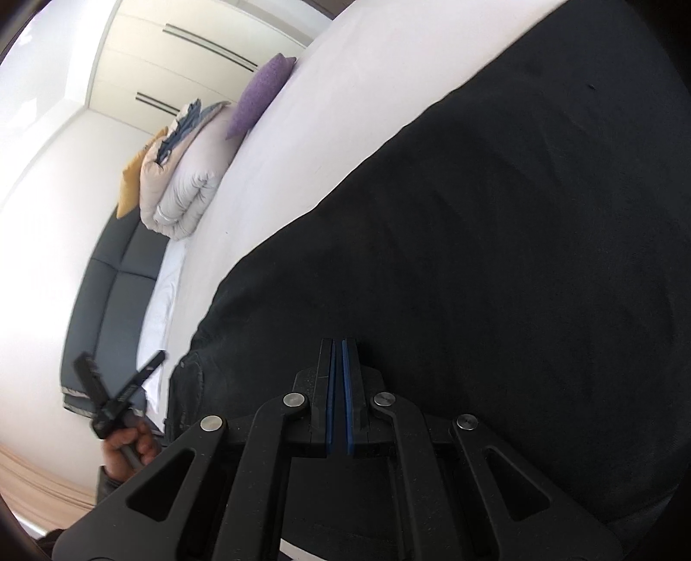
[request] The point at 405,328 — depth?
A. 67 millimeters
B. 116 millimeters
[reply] B
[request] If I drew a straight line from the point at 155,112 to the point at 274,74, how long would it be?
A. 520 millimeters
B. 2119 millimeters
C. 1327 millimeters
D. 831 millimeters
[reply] B
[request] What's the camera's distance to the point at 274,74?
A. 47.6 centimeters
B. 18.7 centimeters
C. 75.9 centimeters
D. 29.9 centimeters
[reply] C
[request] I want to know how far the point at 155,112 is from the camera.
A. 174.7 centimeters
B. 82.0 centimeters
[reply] A
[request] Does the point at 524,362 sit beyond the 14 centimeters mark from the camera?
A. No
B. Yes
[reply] A
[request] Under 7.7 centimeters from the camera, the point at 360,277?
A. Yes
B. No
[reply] B
